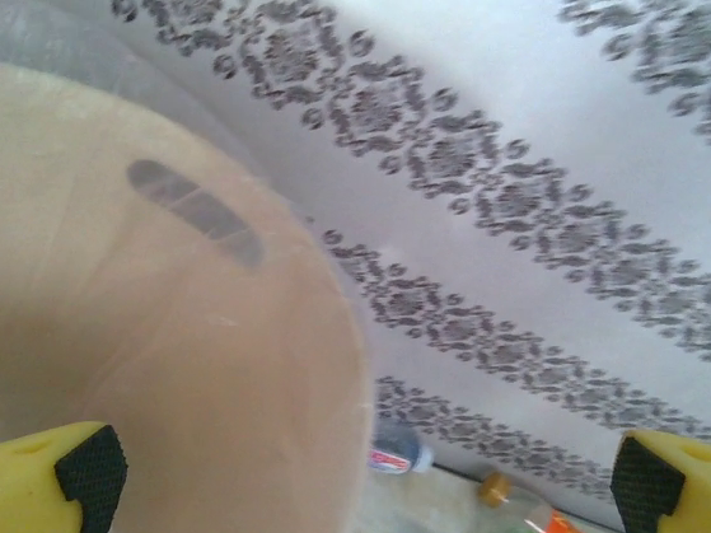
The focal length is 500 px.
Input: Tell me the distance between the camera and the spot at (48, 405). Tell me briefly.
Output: 37.5 centimetres.
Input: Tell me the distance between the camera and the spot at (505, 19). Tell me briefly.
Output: 26.8 centimetres.
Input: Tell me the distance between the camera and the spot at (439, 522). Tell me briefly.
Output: 56.0 centimetres.
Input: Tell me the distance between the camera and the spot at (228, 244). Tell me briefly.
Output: 28.8 centimetres.
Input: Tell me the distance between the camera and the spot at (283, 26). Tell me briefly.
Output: 27.9 centimetres.
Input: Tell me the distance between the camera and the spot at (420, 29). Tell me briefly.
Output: 27.5 centimetres.
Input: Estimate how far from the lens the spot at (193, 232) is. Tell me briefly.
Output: Maybe 29.0 centimetres.
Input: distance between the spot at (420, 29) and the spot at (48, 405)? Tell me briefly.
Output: Around 36.9 centimetres.
